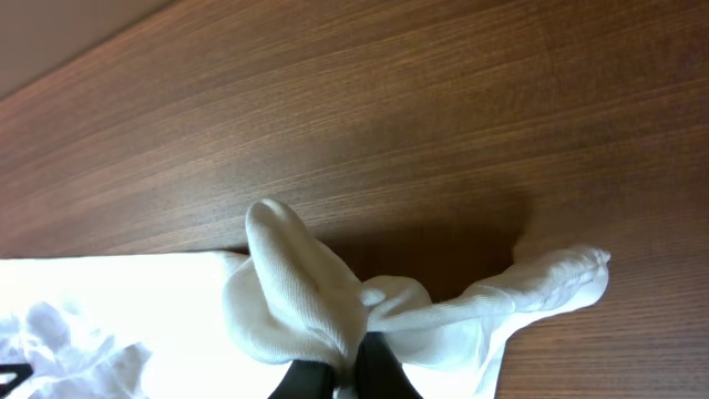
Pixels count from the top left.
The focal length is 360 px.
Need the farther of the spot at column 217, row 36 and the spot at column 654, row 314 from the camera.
the spot at column 217, row 36
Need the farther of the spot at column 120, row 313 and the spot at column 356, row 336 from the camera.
the spot at column 120, row 313
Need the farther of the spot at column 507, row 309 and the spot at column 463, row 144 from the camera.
the spot at column 463, row 144
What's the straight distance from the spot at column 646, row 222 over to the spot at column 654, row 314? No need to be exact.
around 62 mm
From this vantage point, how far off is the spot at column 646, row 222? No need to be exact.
around 241 mm
